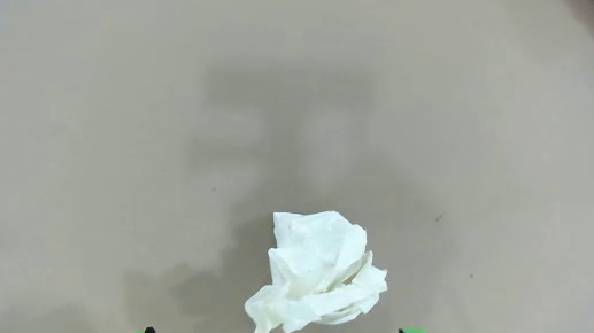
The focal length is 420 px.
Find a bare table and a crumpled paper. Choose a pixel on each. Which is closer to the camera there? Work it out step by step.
Bare table: pixel (55, 109), depth ~ 18.4 cm
Crumpled paper: pixel (317, 273), depth ~ 16.3 cm
Depths: 16.3 < 18.4
Closer: crumpled paper
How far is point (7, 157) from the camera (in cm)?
18.6
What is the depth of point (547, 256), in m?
0.20
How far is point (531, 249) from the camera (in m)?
0.20
